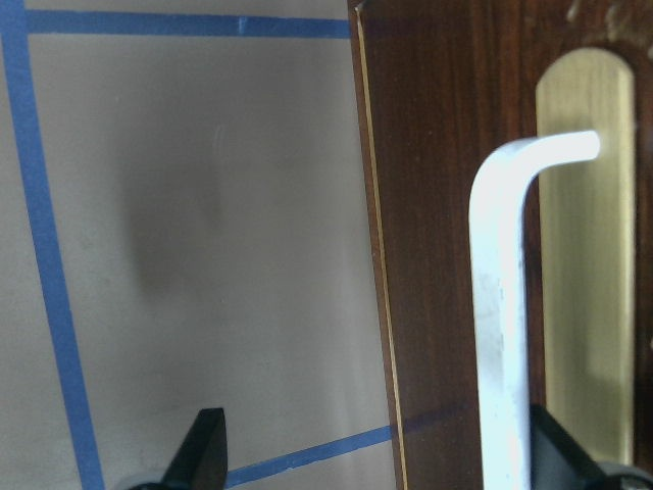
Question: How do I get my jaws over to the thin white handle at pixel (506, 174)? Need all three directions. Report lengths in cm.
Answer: right 3.2, up 8.0 and back 3.3

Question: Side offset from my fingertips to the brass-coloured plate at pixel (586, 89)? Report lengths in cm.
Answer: right 5.5

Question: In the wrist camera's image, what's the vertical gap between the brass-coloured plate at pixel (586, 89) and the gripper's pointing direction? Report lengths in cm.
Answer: up 10.2

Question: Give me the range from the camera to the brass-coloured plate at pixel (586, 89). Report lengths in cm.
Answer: 12.3

